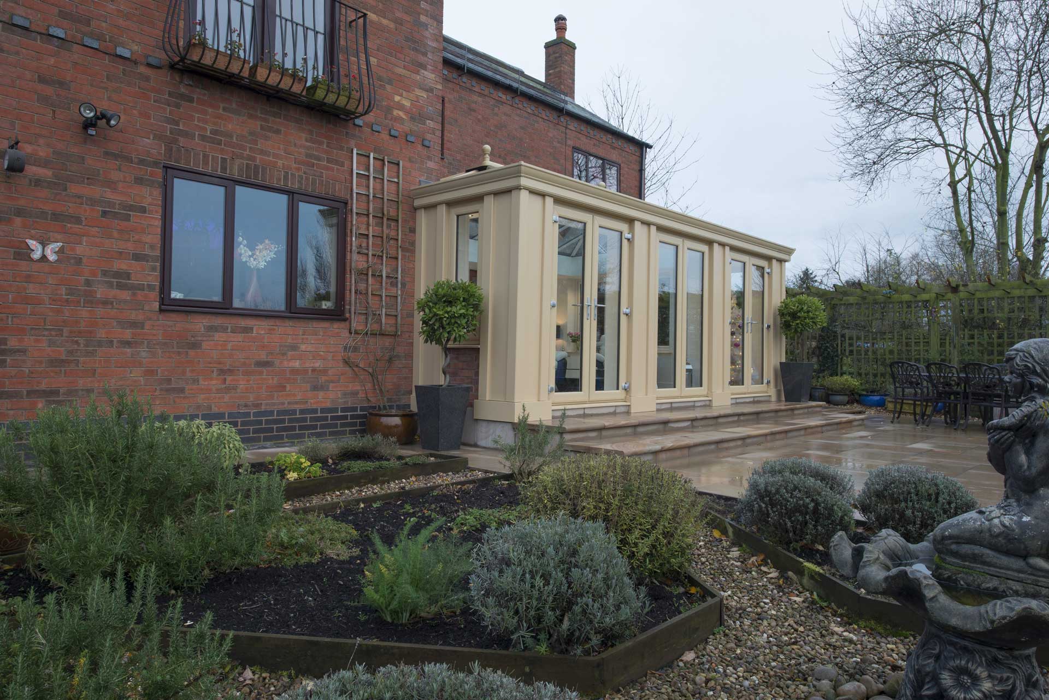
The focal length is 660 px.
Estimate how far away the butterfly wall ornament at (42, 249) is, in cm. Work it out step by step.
Endpoints: (26, 241), (63, 245)
Actual size ≈ 30.3 cm
Size in pixels = √((63 - 26)² + (245 - 241)²) = 37 px
Depth = focal length × actual size / size in pixels = 660 × 30.3 / 37 = 540.5 cm
